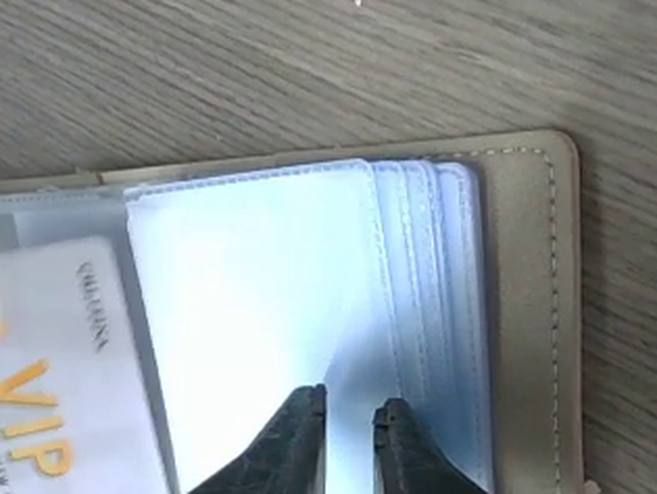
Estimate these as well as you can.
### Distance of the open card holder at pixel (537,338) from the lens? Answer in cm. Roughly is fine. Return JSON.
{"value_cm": 14}

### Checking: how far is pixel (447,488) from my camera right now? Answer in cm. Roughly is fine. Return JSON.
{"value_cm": 9}

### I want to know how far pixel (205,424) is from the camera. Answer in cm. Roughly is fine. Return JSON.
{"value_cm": 17}

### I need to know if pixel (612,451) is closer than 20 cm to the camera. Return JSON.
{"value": true}

